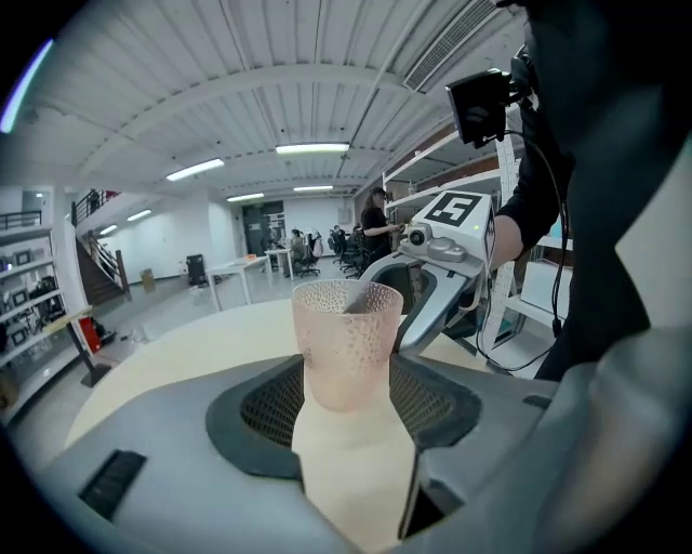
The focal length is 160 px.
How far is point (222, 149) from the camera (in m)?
2.18
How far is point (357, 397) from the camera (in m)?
0.10
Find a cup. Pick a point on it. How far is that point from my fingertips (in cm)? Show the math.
Where the fingertips would meet: at (359, 351), depth ~ 11.0 cm
Cup: at (346, 341), depth ~ 8.9 cm
Forward = object depth - fingertip depth = 8.9 - 11.0 = -2.1 cm
Right of the fingertips ~ -0.9 cm
Down from the fingertips ~ -1.6 cm
Straight-line distance = sqrt(forward**2 + right**2 + down**2) = sqrt((-2.1)**2 + (-0.9)**2 + (-1.6)**2) = 2.8 cm
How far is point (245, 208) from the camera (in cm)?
505.3
